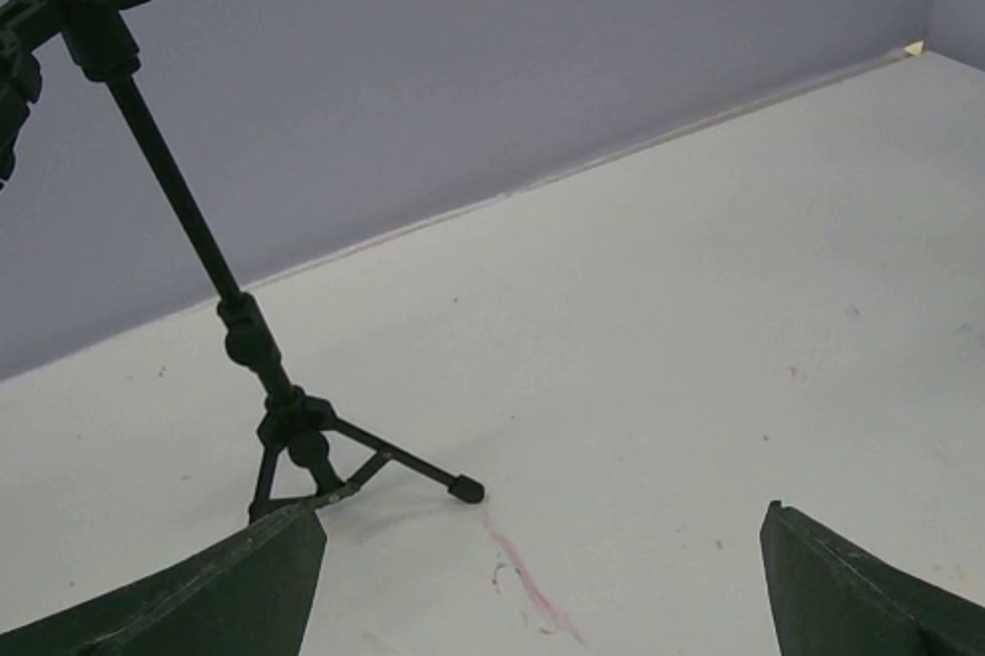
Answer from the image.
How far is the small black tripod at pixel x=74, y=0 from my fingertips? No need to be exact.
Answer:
0.26 m
